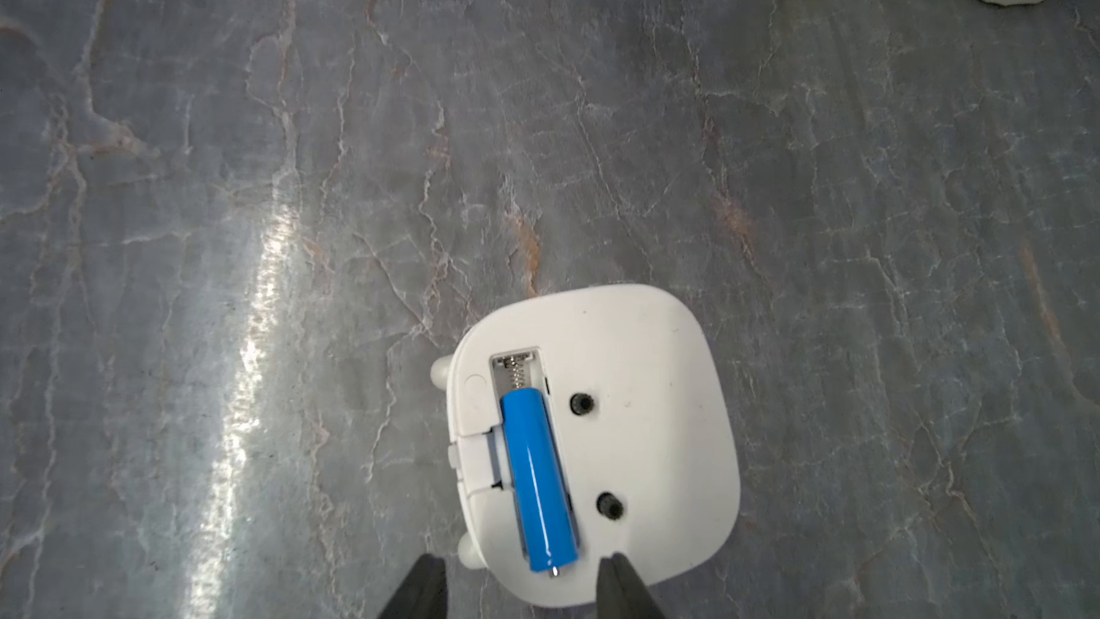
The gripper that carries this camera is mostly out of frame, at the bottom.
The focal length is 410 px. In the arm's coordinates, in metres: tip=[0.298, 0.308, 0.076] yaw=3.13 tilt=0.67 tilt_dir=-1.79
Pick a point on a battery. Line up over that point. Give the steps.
Battery: at (538, 486)
Going straight down, the gripper lands at: (506, 550)
Offset right in the picture ≈ 0.008 m
Offset up in the picture ≈ 0.017 m
Picture right, in the arm's axes = (cos(yaw), sin(yaw)) = (cos(3.13), sin(3.13)) = (-1.000, 0.012)
Picture up, in the arm's axes = (-sin(yaw), cos(yaw)) = (-0.012, -1.000)
Move = offset right × picture right + offset up × picture up = 0.008 × (-1.000, 0.012) + 0.017 × (-0.012, -1.000) = (-0.008, -0.017) m
Goal = tip + move = (0.298, 0.308) + (-0.008, -0.017) = (0.290, 0.291) m
Distance to move = √((-0.008)² + (-0.017)²) = 0.019 m
Lined up already (within 0.02 m)? 0.019 < 0.02, so yes
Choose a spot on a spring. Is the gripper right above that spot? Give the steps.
Spring: at (516, 371)
Going straight down, the gripper lands at: (506, 550)
Offset right in the picture ≈ 0.003 m
Offset up in the picture ≈ 0.049 m
Picture right, in the arm's axes = (cos(yaw), sin(yaw)) = (cos(3.13), sin(3.13)) = (-1.000, 0.012)
Picture up, in the arm's axes = (-sin(yaw), cos(yaw)) = (-0.012, -1.000)
Move = offset right × picture right + offset up × picture up = 0.003 × (-1.000, 0.012) + 0.049 × (-0.012, -1.000) = (-0.004, -0.049) m
Goal = tip + move = (0.298, 0.308) + (-0.004, -0.049) = (0.294, 0.259) m
Distance to move = √((-0.004)² + (-0.049)²) = 0.049 m
Lined up (within 0.02 m)? 0.049 ≥ 0.02, so no
